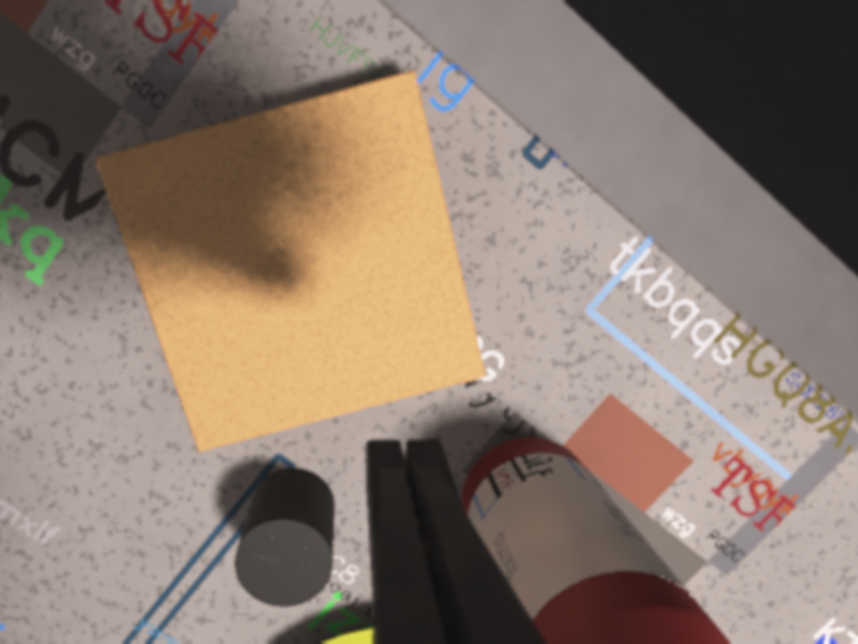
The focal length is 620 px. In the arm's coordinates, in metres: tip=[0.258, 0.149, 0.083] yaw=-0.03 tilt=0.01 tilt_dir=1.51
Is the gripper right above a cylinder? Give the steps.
Cylinder: pixel (286, 539)
Going straight down, the gripper lands at: (378, 338)
Error right in the image ≈ -0.031 m
Error up in the image ≈ -0.064 m
Image right, in the arm's axes = (cos(yaw), sin(yaw)) = (cos(-0.03), sin(-0.03)) = (1.000, -0.030)
Image up, in the arm's axes = (-sin(yaw), cos(yaw)) = (0.030, 1.000)
Move = error right · image right + error up · image up = -0.031 · (1.000, -0.030) + (-0.064) · (0.030, 1.000) = (-0.033, -0.063) m
Goal = tip + move = (0.258, 0.149) + (-0.033, -0.063) = (0.225, 0.086) m
Distance to move = √((-0.033)² + (-0.063)²) = 0.071 m
Lined up (within 0.02 m)? 0.071 ≥ 0.02, so no
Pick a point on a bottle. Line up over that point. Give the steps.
Bottle: pixel (576, 551)
Going straight down, the gripper lands at: (378, 338)
Error right in the image ≈ 0.052 m
Error up in the image ≈ -0.047 m
Image right, in the arm's axes = (cos(yaw), sin(yaw)) = (cos(-0.03), sin(-0.03)) = (1.000, -0.030)
Image up, in the arm's axes = (-sin(yaw), cos(yaw)) = (0.030, 1.000)
Move = error right · image right + error up · image up = 0.052 · (1.000, -0.030) + (-0.047) · (0.030, 1.000) = (0.051, -0.049) m
Goal = tip + move = (0.258, 0.149) + (0.051, -0.049) = (0.309, 0.100) m
Distance to move = √(0.051² + (-0.049)²) = 0.071 m
Lined up already (within 0.02 m)? 0.071 ≥ 0.02, so no
